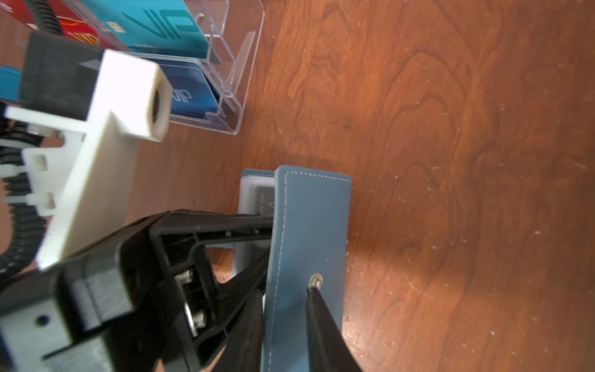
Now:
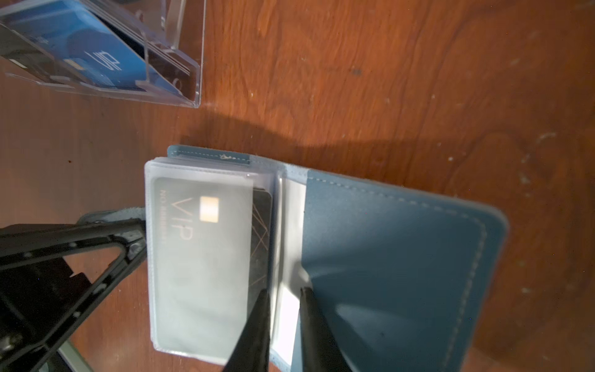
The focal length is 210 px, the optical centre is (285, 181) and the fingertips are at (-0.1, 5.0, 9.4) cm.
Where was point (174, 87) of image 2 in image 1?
[225, 119]
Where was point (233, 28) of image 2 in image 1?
[270, 90]
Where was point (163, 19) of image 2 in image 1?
[232, 79]
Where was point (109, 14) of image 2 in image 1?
[208, 72]
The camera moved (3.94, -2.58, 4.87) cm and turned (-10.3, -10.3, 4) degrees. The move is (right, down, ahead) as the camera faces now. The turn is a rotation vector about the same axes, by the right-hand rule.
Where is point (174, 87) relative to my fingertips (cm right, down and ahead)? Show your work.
Same point in image 1: (225, 119)
Lens distortion: small
With the camera's turn undone = (225, 119) rotated by (10.3, 10.3, -4) degrees = (256, 82)
Shift in x = 256 − 174 = 82 px
Pixels from centre = 256 − 285 = -29 px
Depth = (focal length × move right − pixels from centre × move ahead) / shift = (210 × 3.94 − (-29) × 4.87) / 82 = (827.4 − (-141.23)) / 82 = 968.63 / 82 = 11.8 cm
Right of the camera ≈ -6.3 cm
Down from the camera ≈ -5.0 cm
From the fingertips = (right, down, depth) − fingertips = (-6.3, -5.0, 11.8) − (-0.1, 5.0, 9.4) = (-6.2, -10.0, 2.4) cm
Between the fingers? no
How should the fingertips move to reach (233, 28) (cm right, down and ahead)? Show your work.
Same point in image 1: (270, 90)
Lens distortion: small
With the camera's turn undone = (270, 90) rotated by (10.3, 10.3, -4) degrees = (300, 41)
Shift in x = 300 − 233 = 67 px
Pixels from centre = 300 − 285 = 15 px
Depth = (focal length × move right − pixels from centre × move ahead) / shift = (210 × 3.94 − 15 × 4.87) / 67 = (827.4 − 73.05) / 67 = 754.35 / 67 = 11.3 cm
Right of the camera ≈ -2.8 cm
Down from the camera ≈ -7.7 cm
From the fingertips = (right, down, depth) − fingertips = (-2.8, -7.7, 11.3) − (-0.1, 5.0, 9.4) = (-2.7, -12.7, 1.9) cm
Between the fingers? no
